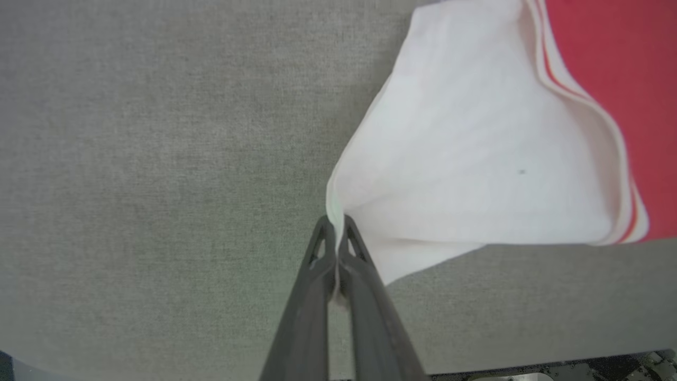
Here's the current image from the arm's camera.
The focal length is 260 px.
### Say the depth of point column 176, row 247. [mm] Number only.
134

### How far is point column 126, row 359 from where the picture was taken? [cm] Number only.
14.1

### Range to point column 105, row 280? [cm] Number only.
13.5

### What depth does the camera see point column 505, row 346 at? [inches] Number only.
6.2

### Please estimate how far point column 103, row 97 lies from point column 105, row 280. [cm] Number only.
9.7

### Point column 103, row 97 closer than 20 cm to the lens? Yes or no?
yes

